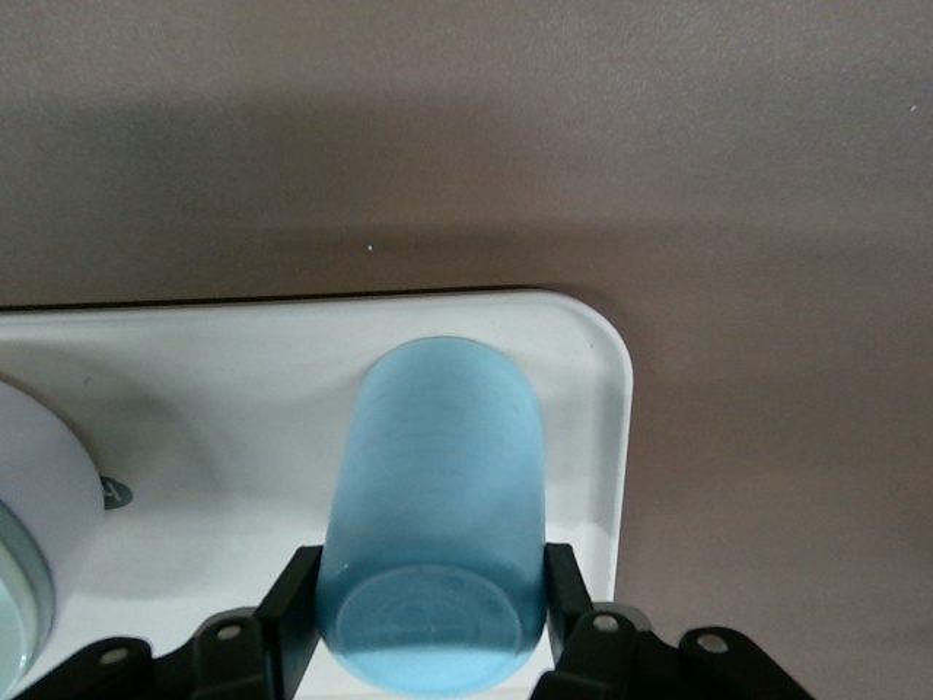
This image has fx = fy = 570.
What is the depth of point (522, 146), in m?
0.167
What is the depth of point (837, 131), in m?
0.166
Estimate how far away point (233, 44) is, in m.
0.156
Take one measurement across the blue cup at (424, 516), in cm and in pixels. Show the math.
True span ≈ 5.6 cm
Endpoints: (330, 516), (544, 516)
Span in pixels = 544 - 330 = 214 px
